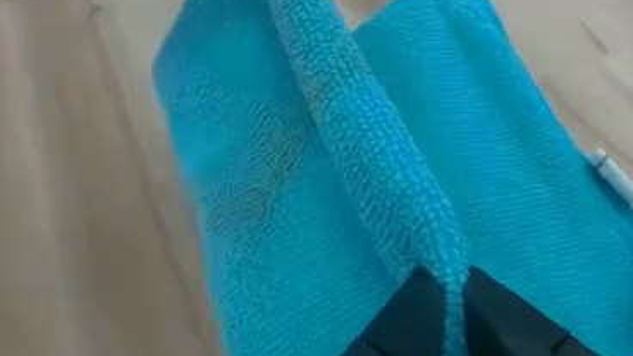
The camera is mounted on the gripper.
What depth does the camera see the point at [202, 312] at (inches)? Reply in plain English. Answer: About 6.8 inches.
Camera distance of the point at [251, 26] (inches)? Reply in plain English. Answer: About 6.2 inches.
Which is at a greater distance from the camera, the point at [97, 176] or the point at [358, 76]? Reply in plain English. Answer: I think the point at [97, 176].
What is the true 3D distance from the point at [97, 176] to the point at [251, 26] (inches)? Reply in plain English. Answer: Looks like 3.4 inches.
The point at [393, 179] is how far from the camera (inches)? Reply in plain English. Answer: Its depth is about 4.4 inches.
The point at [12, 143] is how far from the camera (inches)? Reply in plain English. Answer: Roughly 8.6 inches.
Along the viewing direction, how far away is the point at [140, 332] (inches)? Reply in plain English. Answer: Around 6.8 inches.
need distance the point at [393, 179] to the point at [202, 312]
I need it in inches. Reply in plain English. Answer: About 3.5 inches apart.
